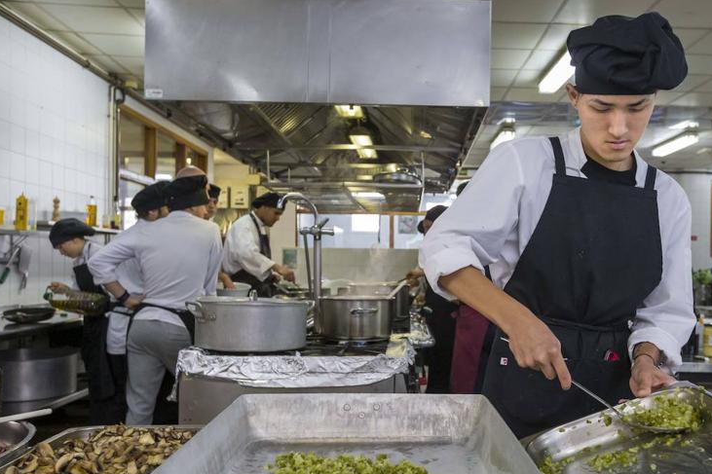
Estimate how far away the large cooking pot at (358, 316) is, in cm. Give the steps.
Edges: (315, 319), (392, 320)
Actual span ~ 32.8 cm
Span in the image = sqrt((392 - 315)**2 + (320 - 319)**2) = 77 px
Focal length ~ 610 px
Depth = focal length * actual span / span in the image = 610 * 32.8 / 77 = 259.8 cm
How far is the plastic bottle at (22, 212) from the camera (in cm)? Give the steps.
Edges: (22, 194), (21, 231)
Actual span ~ 26.6 cm
Span in the image = sqrt((22 - 21)**2 + (231 - 194)**2) = 37 px
Depth = focal length * actual span / span in the image = 610 * 26.6 / 37 = 438.5 cm
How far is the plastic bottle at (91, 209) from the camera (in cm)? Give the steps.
Edges: (92, 195), (92, 227)
Actual span ~ 27.6 cm
Span in the image = 227 - 195 = 32 px
Depth = focal length * actual span / span in the image = 610 * 27.6 / 32 = 526.1 cm
